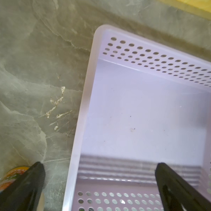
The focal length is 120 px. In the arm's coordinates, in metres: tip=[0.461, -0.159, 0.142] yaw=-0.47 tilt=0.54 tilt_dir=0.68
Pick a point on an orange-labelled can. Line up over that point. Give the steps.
Orange-labelled can: pixel (14, 175)
Going straight down, the gripper lands at: (81, 132)
Offset right in the image ~ -0.107 m
Offset up in the image ~ -0.053 m
Image right, in the arm's axes = (cos(yaw), sin(yaw)) = (cos(-0.47), sin(-0.47)) = (0.892, -0.453)
Image up, in the arm's axes = (-sin(yaw), cos(yaw)) = (0.453, 0.892)
Move = offset right * image right + offset up * image up = -0.107 * (0.892, -0.453) + (-0.053) * (0.453, 0.892) = (-0.119, 0.001) m
Goal = tip + move = (0.461, -0.159) + (-0.119, 0.001) = (0.342, -0.158) m
Distance to move = sqrt((-0.119)**2 + 0.001**2) = 0.119 m
Lined up already (within 0.02 m)? 0.119 >= 0.02, so no
